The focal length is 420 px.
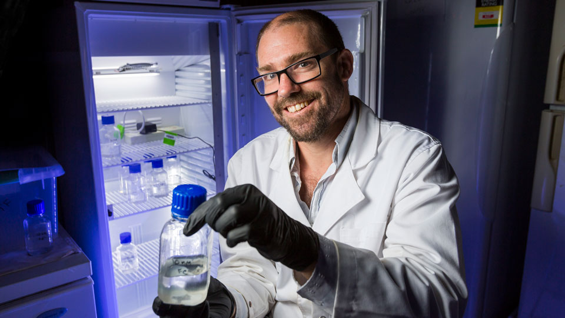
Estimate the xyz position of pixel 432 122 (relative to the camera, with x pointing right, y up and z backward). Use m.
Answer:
(0.81, 0.20, -2.26)

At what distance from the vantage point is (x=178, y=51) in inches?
88.4

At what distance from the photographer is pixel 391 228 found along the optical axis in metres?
1.25

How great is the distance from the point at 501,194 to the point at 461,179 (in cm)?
20

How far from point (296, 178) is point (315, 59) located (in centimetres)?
44

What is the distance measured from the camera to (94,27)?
196 centimetres

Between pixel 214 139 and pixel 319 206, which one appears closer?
pixel 319 206

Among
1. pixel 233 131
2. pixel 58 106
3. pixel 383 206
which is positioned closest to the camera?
pixel 383 206

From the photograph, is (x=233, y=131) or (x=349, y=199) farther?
(x=233, y=131)

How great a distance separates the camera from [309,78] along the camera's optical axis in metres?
1.43

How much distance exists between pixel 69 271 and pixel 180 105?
102 cm

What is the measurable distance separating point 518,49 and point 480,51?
0.16 meters

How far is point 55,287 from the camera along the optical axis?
1668 mm

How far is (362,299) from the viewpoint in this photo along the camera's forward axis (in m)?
0.98

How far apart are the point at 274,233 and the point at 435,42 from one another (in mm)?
1704

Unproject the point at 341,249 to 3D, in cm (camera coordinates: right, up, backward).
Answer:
(14, -21, -98)

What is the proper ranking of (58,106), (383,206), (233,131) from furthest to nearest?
(233,131)
(58,106)
(383,206)

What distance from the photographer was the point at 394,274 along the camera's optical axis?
102cm

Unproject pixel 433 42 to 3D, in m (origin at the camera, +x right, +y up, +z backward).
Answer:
(0.79, 0.61, -2.19)

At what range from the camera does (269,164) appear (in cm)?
162

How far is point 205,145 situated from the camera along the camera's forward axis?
2.57m

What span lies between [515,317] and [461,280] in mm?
1616
